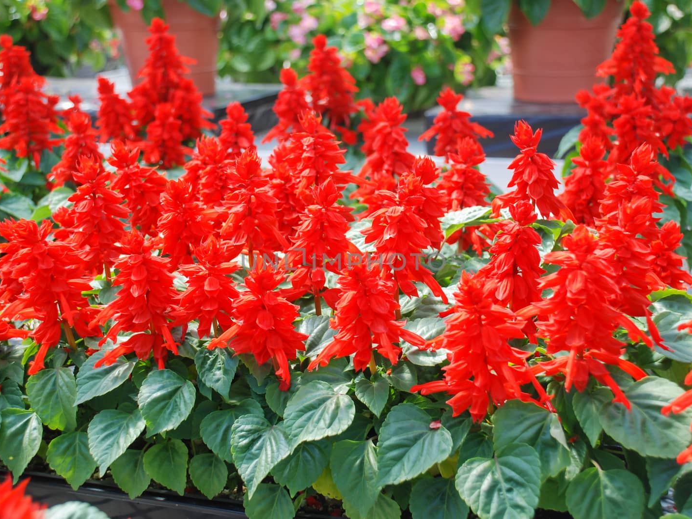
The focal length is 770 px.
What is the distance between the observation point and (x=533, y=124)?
3.03m

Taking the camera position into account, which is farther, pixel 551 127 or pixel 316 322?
pixel 551 127

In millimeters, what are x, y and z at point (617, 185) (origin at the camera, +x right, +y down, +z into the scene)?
(425, -115, 1193)

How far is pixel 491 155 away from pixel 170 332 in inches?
86.6

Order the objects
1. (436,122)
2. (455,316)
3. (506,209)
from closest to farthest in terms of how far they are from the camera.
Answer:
(455,316) → (506,209) → (436,122)

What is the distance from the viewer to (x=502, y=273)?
3.56 feet

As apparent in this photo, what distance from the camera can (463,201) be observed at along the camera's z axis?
60.2 inches

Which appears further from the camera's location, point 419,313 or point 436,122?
point 436,122

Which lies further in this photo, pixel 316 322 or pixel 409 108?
pixel 409 108

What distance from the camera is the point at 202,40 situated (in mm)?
3604

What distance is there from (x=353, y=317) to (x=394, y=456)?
0.63ft

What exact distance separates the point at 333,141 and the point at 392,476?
2.23 ft

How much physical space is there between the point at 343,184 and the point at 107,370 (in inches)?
21.7

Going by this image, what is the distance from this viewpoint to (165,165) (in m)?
2.08

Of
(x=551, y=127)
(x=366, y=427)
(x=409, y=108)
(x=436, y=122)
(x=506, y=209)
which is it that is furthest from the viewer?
(x=409, y=108)

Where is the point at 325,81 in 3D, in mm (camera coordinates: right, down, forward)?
(-58, -504, 2170)

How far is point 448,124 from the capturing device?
1.78 meters

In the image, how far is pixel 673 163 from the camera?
1978mm

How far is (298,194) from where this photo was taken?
4.41 feet

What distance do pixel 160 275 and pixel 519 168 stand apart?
0.58m

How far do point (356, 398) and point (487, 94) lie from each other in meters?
2.91

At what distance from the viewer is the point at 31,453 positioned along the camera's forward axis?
118cm

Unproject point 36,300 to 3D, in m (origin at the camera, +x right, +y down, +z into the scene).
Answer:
(-0.49, 0.06, 1.21)
